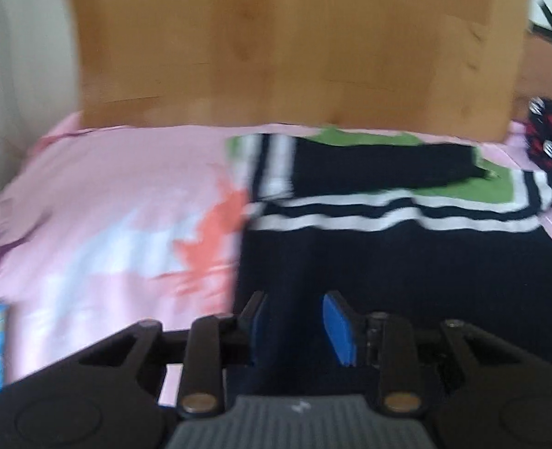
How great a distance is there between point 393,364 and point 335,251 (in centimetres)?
22.3

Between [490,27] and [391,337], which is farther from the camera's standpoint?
[490,27]

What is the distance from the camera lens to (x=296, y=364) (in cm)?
21.0

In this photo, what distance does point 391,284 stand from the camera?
268mm

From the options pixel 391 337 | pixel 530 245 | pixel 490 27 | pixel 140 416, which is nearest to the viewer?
pixel 140 416

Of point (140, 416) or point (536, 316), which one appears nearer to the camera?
point (140, 416)

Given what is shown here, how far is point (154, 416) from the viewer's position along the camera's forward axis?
0.055 metres

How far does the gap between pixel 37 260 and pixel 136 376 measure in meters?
0.273

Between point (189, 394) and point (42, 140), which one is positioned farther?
point (42, 140)

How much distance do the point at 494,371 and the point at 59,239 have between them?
34.5 centimetres

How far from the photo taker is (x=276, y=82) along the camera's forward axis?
0.492 m

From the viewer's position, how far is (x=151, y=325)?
0.095m

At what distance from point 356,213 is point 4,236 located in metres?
0.370

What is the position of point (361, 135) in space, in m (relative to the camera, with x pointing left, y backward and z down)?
(-0.122, -0.479, -0.128)

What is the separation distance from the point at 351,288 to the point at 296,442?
221mm

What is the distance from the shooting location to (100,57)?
1.455 ft

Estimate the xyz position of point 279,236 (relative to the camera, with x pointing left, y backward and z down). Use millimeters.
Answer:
(-3, -303, 11)

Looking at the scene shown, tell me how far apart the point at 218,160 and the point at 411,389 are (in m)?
0.377

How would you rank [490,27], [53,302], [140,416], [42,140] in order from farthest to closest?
[42,140] > [490,27] > [53,302] > [140,416]

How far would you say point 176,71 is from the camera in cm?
47.2

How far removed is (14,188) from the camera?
1.127ft

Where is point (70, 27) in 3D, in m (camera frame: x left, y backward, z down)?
(0.340, -0.419, -0.313)

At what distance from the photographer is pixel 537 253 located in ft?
0.968
